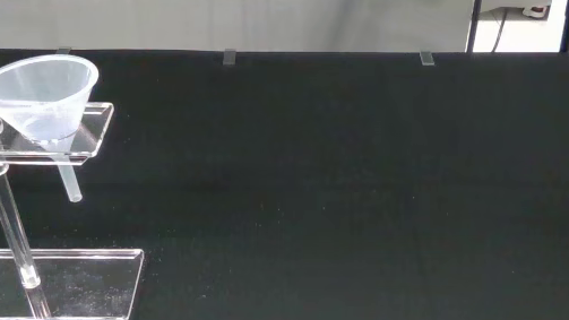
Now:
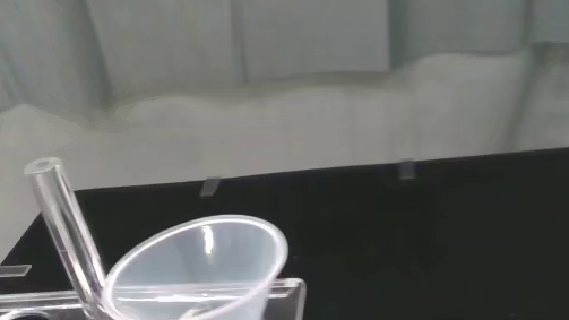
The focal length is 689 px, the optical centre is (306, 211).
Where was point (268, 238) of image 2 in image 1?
[86, 69]
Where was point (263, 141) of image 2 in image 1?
[118, 23]
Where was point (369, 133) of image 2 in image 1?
[214, 26]
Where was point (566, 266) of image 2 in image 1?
[327, 133]
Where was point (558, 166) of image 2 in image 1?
[344, 64]
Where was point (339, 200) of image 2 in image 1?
[172, 75]
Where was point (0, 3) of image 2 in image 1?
out of view
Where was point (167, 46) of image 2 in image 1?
out of view
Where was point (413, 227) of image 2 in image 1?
[226, 100]
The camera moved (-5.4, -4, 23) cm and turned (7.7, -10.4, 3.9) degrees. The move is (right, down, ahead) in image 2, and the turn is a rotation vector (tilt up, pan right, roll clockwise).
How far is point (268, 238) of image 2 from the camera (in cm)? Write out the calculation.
In image 1: (86, 69)
Lens distortion: small
Corrected for the turn = (86, 69) rotated by (-7.7, 10.4, -3.9) degrees = (215, 178)
Shift in y = 178 - 238 = -60 px
Pixels from centre = 178 - 211 = -33 px
Depth = (focal length * move down - pixels from centre * move ahead) / shift = (689 * (-4) - (-33) * 23) / (-60) = (-2756 - (-759)) / (-60) = -1997 / (-60) = 33.3 cm
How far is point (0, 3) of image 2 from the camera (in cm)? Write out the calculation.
In image 1: out of view, so can't triangulate
Depth by eye ≈ 115.1 cm
